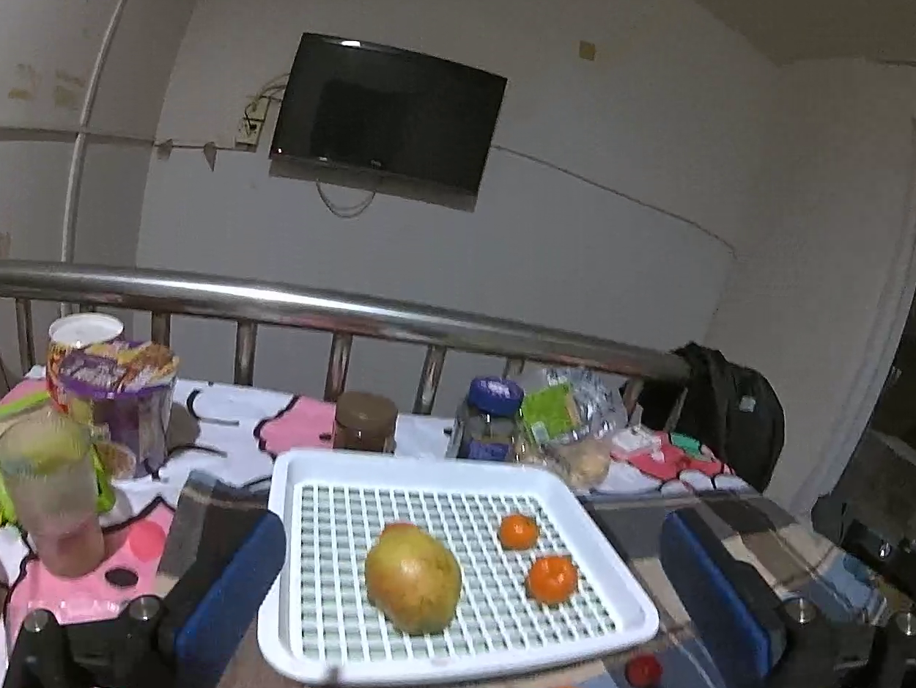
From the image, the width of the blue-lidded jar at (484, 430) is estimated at 69 millimeters.
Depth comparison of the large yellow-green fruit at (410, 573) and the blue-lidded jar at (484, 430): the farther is the blue-lidded jar.
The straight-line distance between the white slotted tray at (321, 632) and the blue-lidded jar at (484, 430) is 283 millimeters.
